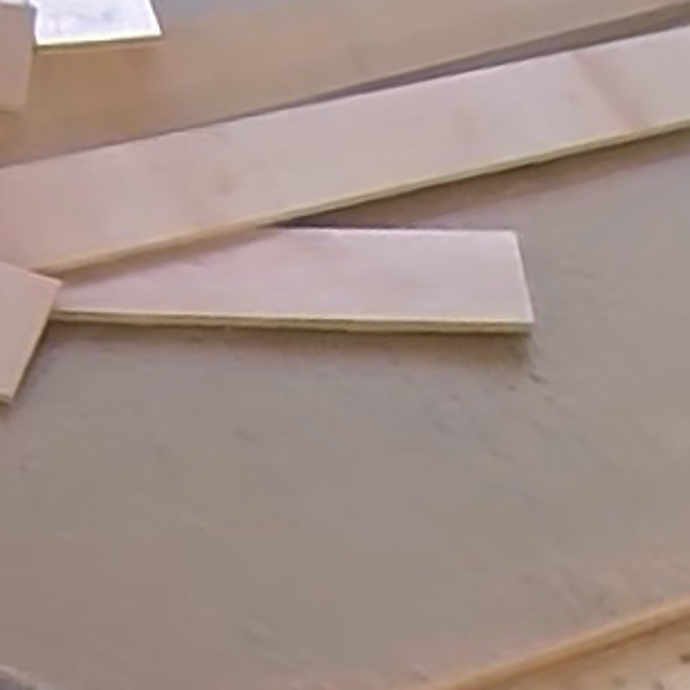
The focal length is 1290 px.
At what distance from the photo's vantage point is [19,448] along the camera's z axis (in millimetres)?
784

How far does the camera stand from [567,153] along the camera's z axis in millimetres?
1016

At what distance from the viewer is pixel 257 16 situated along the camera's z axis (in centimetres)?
102.1

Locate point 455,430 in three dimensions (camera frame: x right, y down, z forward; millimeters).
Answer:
(68, 54, 824)

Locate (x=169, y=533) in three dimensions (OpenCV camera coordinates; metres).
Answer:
(-0.102, 0.110, 0.745)

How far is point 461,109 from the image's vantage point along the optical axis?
1.011m

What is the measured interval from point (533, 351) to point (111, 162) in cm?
32.8

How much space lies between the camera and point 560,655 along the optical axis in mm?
685

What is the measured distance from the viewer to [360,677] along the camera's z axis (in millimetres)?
691

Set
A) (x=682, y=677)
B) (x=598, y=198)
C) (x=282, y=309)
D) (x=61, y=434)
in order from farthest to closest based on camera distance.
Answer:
(x=598, y=198), (x=282, y=309), (x=61, y=434), (x=682, y=677)

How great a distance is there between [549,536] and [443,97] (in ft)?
1.277

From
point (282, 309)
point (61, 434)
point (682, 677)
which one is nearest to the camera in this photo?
point (682, 677)

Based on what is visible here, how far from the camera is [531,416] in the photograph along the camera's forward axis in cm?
84.3

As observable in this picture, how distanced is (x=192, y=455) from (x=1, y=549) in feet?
0.422

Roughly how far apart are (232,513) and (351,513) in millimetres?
71

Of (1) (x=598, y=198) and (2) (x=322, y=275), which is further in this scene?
(1) (x=598, y=198)

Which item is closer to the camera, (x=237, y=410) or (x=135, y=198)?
(x=237, y=410)

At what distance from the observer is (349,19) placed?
3.436 feet

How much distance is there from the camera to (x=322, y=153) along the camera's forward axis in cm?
96.4

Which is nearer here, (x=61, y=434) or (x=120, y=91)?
(x=61, y=434)

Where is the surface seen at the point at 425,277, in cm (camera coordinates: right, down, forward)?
(5.4, -4.6, 89.3)

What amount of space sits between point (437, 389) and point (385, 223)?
156 mm

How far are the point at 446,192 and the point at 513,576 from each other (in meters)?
0.335
